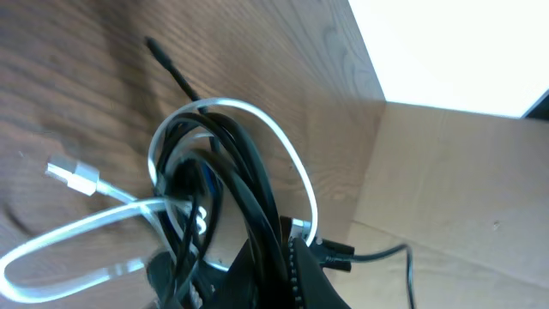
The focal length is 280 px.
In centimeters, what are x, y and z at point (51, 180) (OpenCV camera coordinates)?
(-14.0, 1.6, 17.2)

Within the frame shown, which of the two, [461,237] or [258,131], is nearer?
[258,131]

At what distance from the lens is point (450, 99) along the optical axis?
0.784 m

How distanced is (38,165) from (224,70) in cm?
16.8

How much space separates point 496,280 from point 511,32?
599 mm

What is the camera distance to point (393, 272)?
82.4cm

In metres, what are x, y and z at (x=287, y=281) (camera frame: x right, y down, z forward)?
(0.003, 0.035, 0.076)

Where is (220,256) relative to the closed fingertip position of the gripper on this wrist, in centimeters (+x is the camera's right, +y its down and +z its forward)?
(-6.8, 9.2, 24.9)

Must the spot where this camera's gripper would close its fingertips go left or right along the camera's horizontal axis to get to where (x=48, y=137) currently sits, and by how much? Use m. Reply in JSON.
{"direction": "left", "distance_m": 0.136}

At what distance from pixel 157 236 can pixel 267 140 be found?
17.8cm

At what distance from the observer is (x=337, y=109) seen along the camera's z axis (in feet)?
1.860

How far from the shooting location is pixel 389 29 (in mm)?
576

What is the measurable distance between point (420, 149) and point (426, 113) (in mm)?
116

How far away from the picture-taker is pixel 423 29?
553mm

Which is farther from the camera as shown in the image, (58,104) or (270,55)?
(270,55)

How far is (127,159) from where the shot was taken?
21.1cm

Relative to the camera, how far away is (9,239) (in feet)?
0.530

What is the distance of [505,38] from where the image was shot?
51.3 cm

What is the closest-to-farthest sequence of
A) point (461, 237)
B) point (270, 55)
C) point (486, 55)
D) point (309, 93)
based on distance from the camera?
point (270, 55) < point (309, 93) < point (486, 55) < point (461, 237)

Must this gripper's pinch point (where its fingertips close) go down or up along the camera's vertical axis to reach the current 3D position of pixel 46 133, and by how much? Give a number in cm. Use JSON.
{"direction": "up", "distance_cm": 4.6}

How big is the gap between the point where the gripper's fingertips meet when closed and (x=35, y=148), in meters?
0.159

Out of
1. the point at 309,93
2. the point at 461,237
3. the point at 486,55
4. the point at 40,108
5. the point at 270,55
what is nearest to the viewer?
the point at 40,108

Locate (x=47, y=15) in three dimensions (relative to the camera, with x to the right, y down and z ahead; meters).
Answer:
(-0.127, -0.077, 0.152)

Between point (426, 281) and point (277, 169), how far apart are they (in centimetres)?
65.4

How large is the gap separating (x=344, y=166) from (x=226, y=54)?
1.636 feet

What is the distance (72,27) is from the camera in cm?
16.3

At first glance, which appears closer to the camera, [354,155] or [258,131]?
[258,131]
